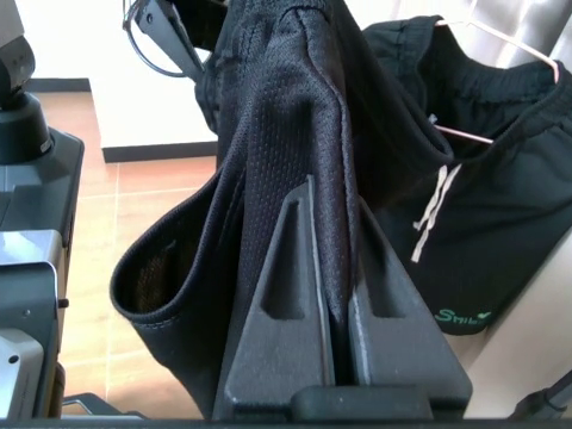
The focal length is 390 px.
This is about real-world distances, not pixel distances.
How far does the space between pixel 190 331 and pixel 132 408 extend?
1062 mm

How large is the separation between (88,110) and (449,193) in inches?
81.30

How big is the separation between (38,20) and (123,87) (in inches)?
23.91

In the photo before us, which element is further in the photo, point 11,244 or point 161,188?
point 161,188

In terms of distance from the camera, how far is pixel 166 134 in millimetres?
1801

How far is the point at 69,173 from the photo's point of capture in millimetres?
509

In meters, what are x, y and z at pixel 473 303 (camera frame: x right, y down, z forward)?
(0.303, 0.143, 0.608)

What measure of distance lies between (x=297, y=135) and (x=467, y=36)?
0.592 meters

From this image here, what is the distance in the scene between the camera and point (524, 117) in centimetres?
42.1

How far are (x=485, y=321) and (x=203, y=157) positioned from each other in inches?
59.71

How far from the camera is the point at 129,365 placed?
43.52 inches

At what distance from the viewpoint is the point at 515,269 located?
545 mm

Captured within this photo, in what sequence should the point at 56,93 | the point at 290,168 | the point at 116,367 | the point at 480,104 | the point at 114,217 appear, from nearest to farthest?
the point at 290,168 < the point at 480,104 < the point at 116,367 < the point at 114,217 < the point at 56,93

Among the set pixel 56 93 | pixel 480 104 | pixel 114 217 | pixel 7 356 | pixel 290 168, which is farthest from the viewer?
pixel 56 93

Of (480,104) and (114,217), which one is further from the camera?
(114,217)

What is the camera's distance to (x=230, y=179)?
0.410ft

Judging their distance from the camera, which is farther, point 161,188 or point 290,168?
point 161,188

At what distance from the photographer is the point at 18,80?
0.424 metres

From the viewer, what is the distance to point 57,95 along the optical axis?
2087mm

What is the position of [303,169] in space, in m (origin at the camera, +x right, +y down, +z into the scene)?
(0.005, -0.013, 0.115)

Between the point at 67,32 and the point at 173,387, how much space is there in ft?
5.697

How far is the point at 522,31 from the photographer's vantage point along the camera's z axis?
505 mm

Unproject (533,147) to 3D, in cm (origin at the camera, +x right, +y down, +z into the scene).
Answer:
(29.1, -7.9, 44.1)
